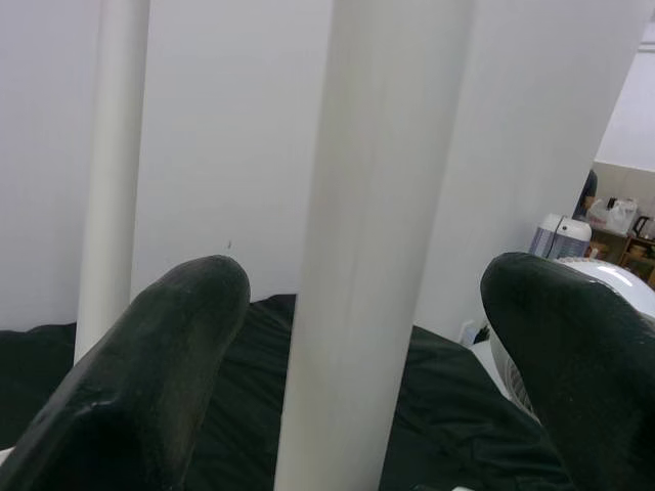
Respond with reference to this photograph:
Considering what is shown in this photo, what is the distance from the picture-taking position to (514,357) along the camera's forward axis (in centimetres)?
8.6

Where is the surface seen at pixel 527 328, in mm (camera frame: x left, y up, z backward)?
(-38, -16, -81)

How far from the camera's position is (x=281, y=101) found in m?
0.550

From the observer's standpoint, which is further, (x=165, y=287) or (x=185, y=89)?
(x=185, y=89)

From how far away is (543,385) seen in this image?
7.6cm

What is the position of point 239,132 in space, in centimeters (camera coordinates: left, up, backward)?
(11.9, 14.7, -53.0)

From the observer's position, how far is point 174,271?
0.082m

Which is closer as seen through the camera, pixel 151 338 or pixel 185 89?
pixel 151 338

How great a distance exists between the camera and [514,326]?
0.280 feet

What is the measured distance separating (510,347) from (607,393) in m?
0.026

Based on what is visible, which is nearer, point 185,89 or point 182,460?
point 182,460

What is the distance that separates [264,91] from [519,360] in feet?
1.691

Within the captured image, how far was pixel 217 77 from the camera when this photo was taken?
48.9 cm

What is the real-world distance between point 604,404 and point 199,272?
0.238 feet

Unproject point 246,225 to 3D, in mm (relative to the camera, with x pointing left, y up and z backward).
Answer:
(121, 30, -582)

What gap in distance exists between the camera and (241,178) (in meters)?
0.553

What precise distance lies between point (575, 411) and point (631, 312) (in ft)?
0.061

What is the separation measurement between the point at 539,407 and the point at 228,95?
507 mm

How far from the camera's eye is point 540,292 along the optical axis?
0.079 m

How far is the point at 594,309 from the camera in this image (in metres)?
0.068

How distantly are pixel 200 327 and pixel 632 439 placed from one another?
67 mm
